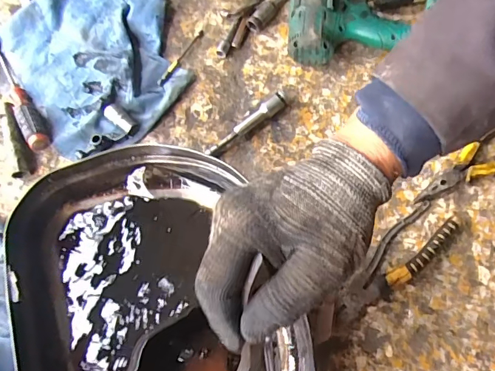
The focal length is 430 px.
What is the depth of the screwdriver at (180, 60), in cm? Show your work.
Edge pixels: (204, 31), (158, 84)
Physical size across the view ≈ 9.1 cm
Apparent size = √((204 − 158)² + (84 − 31)²) = 70 px
Distance from the camera = focal length × physical size ÷ apparent size = 430 × 9.1 ÷ 70 = 55.9 cm
